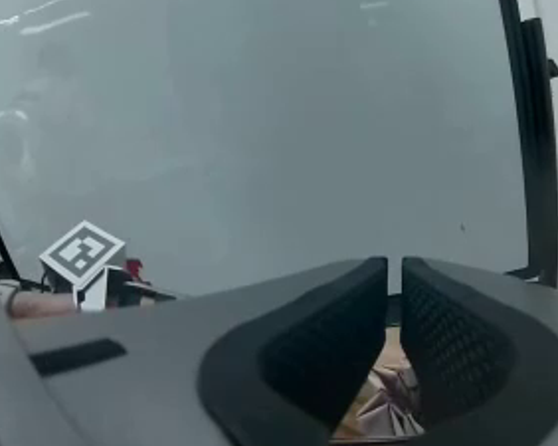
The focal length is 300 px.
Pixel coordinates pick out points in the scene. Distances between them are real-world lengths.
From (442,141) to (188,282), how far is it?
1.427ft

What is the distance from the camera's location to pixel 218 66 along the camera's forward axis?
0.333 meters

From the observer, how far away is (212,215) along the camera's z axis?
43.7 cm

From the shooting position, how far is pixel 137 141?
1.409ft

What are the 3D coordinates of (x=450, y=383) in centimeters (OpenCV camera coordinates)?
(4.6, 5.2, 8.2)

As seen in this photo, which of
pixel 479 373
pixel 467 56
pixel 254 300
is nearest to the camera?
pixel 479 373

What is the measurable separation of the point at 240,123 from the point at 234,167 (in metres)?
0.057

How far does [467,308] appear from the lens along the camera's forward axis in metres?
0.068

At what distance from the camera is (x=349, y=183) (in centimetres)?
34.4

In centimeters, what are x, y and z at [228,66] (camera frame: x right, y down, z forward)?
(-6.8, -17.3, 32.9)

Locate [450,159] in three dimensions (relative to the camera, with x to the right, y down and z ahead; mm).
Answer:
(184, -62, 287)

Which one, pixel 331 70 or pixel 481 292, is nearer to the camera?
pixel 481 292

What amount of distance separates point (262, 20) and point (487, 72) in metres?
0.258

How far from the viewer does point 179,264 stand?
1.675ft

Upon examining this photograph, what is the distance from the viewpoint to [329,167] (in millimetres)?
343

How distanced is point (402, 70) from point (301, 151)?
0.487 ft

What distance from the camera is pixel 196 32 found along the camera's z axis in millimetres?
324

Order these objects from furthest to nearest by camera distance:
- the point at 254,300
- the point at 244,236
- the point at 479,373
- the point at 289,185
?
the point at 244,236 → the point at 289,185 → the point at 254,300 → the point at 479,373

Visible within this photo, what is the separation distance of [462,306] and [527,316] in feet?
0.056

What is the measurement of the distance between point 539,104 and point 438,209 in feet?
0.557

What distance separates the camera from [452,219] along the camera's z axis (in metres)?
0.320

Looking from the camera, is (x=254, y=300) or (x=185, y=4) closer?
(x=254, y=300)

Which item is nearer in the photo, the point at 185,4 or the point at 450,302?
the point at 450,302
